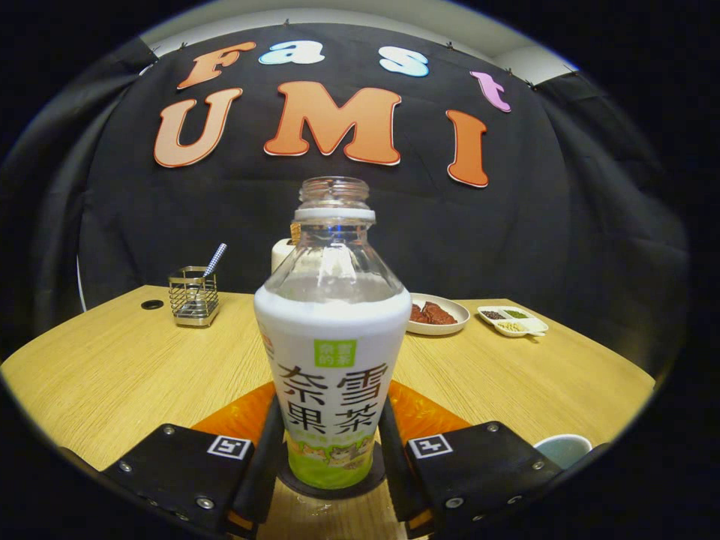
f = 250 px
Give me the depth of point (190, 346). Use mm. ~270 mm
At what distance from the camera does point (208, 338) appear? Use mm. ~305 mm
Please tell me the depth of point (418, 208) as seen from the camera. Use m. ~0.608 m
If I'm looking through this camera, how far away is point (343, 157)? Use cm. ~54.0 cm
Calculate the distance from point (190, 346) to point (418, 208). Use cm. ~59.9 cm
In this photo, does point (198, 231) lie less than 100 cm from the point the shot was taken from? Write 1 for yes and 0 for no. 1
